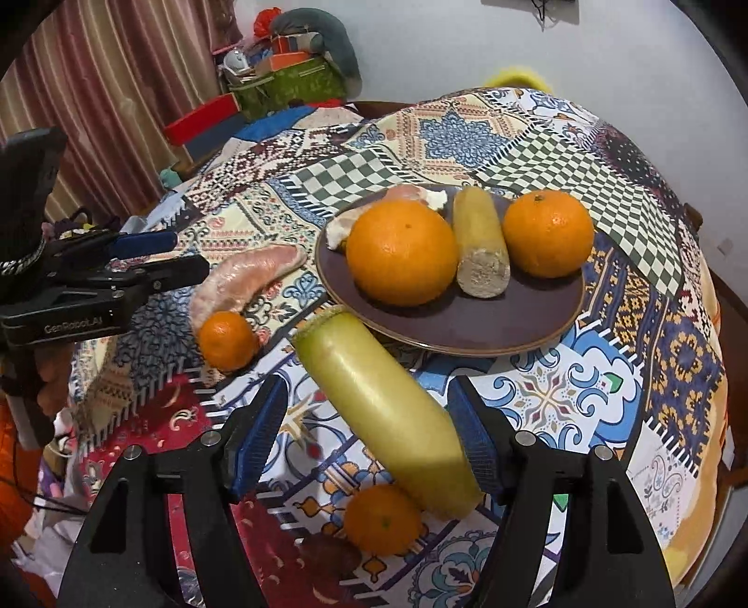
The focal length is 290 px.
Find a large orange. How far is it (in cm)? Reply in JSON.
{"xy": [401, 248], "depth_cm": 14.3}
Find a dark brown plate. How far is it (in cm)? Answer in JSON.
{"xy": [533, 311], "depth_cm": 15.3}
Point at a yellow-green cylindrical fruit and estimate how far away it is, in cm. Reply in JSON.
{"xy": [406, 429], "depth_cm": 10.0}
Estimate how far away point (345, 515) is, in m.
0.102
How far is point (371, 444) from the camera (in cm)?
10.5
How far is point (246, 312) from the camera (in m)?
0.197
